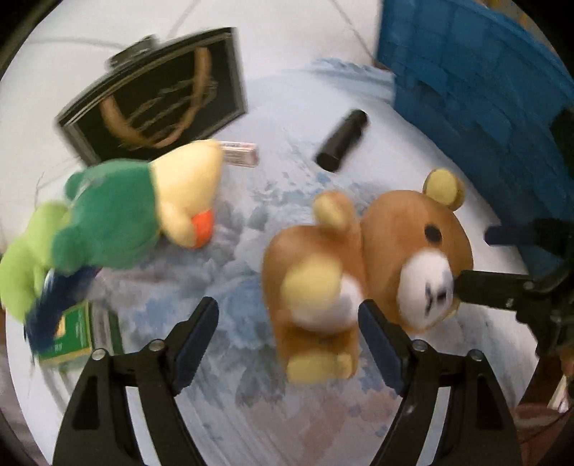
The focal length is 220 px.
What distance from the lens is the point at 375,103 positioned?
1.247 feet

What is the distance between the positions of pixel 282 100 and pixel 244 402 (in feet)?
1.581

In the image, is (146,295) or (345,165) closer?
(146,295)

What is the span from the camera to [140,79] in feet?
0.521

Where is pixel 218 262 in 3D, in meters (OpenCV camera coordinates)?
(-0.071, 0.021, 0.225)

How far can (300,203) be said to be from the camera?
257 millimetres

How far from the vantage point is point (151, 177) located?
16.5 centimetres

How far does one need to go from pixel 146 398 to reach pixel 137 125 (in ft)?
0.929

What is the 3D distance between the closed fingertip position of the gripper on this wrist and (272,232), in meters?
0.120

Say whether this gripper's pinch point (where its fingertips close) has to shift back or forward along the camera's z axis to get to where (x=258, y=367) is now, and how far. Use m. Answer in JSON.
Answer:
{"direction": "forward", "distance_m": 0.046}

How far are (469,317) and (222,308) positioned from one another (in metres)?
0.283

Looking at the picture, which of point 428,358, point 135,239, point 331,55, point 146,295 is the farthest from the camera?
point 331,55

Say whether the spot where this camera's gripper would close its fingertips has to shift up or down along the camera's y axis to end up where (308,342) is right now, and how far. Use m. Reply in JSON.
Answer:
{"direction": "down", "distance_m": 0.028}

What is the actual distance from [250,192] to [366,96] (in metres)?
0.374

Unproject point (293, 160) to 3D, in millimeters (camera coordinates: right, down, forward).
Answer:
(11, -114, 292)

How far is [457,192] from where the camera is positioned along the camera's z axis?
0.148 m

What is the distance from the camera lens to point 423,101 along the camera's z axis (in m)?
0.269

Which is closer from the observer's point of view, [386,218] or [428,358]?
[428,358]

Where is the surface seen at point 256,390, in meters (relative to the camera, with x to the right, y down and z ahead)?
(-0.026, 0.134, 0.166)

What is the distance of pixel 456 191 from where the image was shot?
0.148m

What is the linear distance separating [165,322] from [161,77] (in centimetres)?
28.7

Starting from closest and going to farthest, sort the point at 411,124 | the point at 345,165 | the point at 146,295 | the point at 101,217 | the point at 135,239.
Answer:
the point at 101,217, the point at 135,239, the point at 146,295, the point at 345,165, the point at 411,124

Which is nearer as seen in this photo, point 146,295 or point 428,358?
point 428,358

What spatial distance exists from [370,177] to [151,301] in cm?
31.3

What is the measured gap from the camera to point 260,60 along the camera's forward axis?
1.406 ft

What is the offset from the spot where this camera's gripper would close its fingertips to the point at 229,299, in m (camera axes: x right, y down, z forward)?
(-0.055, 0.021, 0.077)

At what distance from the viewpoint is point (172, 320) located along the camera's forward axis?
196 millimetres
